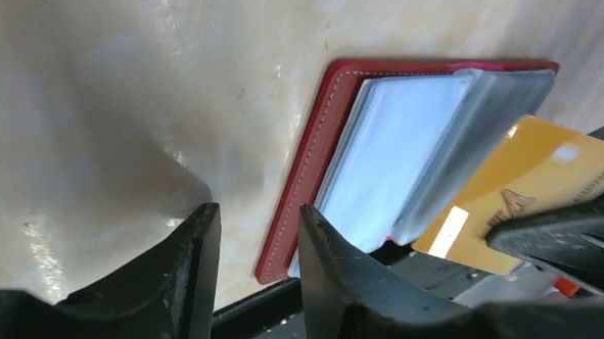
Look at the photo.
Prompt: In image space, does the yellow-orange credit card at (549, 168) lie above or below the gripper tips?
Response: Above

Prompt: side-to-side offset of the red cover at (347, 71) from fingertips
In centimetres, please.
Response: Right: 3.0 centimetres

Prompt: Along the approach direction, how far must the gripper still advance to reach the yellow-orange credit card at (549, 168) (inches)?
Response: 1.2 inches

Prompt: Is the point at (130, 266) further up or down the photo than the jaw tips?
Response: Down

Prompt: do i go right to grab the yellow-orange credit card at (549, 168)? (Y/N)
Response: Y

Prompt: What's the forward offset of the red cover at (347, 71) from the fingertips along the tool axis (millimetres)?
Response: 31 millimetres

